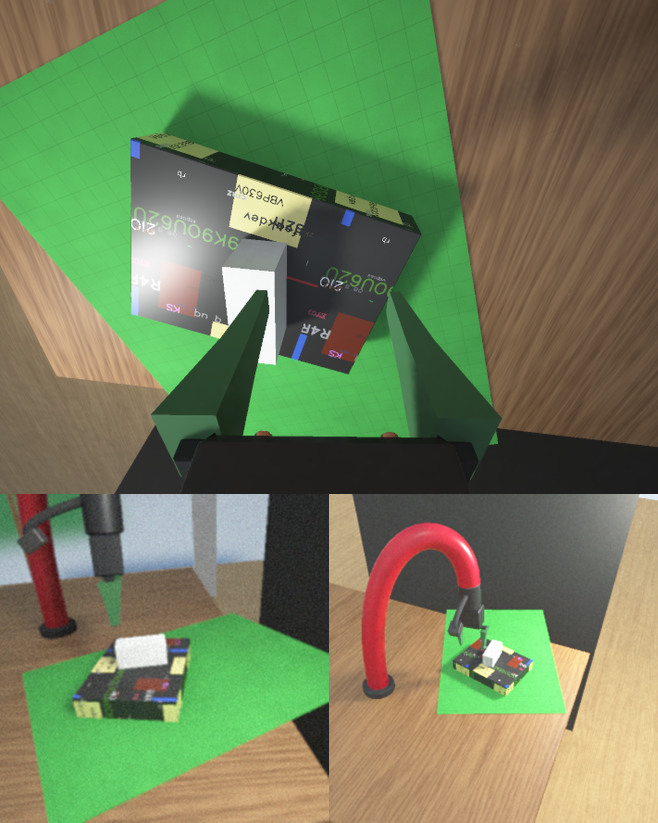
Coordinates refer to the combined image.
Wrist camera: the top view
Depth reading at the box at column 264, row 203 (mm)? Answer in a sentence.

Its depth is about 197 millimeters.

In this image, is pixel column 605, row 298 over 200 millimeters away from the camera? Write 1 for yes and 0 for no.

1

Estimate how far the box at column 264, row 203 lies from the block at column 259, row 273 in the physical scene. Report lengths in mm. Tell me briefly.

About 49 millimeters, straight-line.

Camera distance of the block at column 259, row 273 (mm)? Answer in a sentence.

It's roughly 176 millimeters from the lens.

depth of pixel column 6, row 150
Report lengths in mm. Answer in a sentence.

The camera is 229 millimeters from pixel column 6, row 150.

Pixel column 167, row 206 and pixel column 41, row 226: how much farther off is the second one (mm)? Tell me briefly.

57 millimeters more distance.

Looking at this photo, what's the depth of pixel column 89, row 391 (mm)? Tell me briefly.

About 1660 millimeters from the camera.

